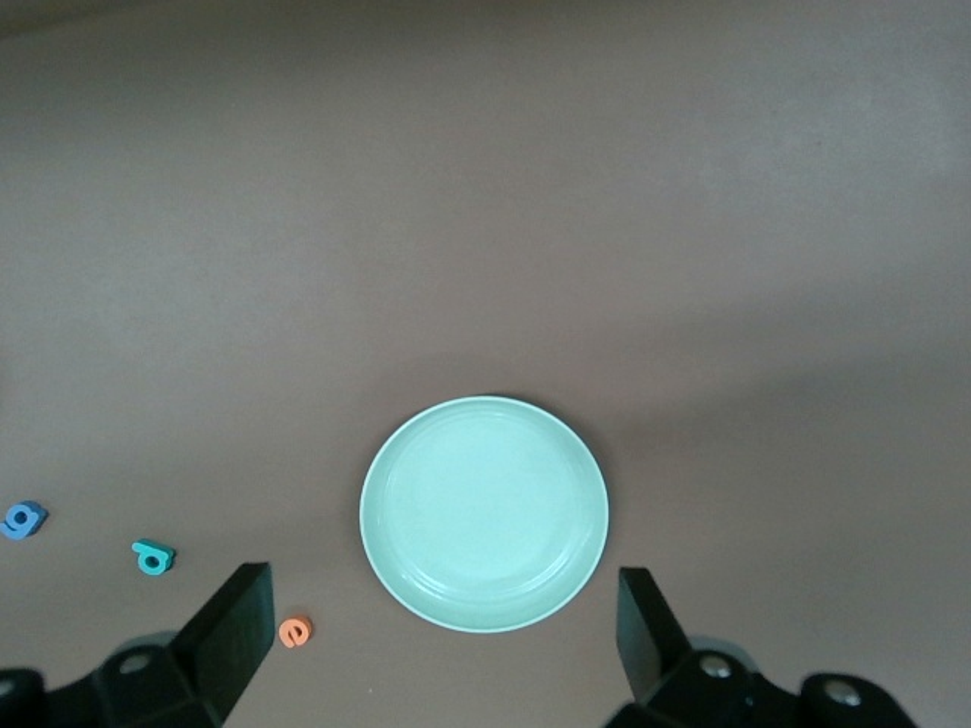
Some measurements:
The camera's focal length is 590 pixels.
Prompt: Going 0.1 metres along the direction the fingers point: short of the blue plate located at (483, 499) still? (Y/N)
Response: Y

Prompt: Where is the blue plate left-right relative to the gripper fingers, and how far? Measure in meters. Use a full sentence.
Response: For the fingers to line up with the blue plate, the hand should shift 0.009 metres right.

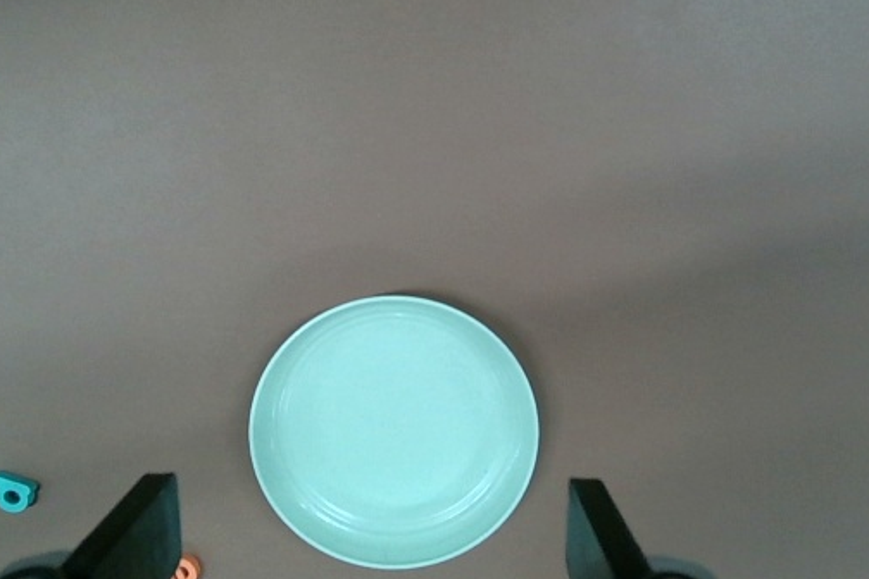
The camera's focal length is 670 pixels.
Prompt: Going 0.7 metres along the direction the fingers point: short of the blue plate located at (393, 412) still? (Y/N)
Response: N

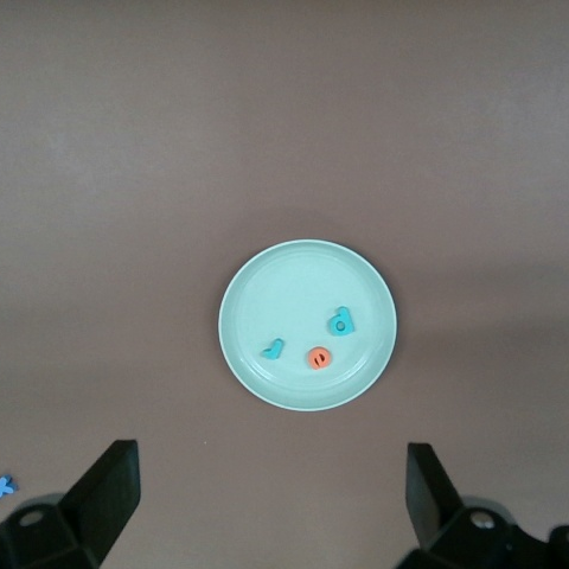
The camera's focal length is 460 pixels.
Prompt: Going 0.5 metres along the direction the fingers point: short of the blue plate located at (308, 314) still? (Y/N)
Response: N

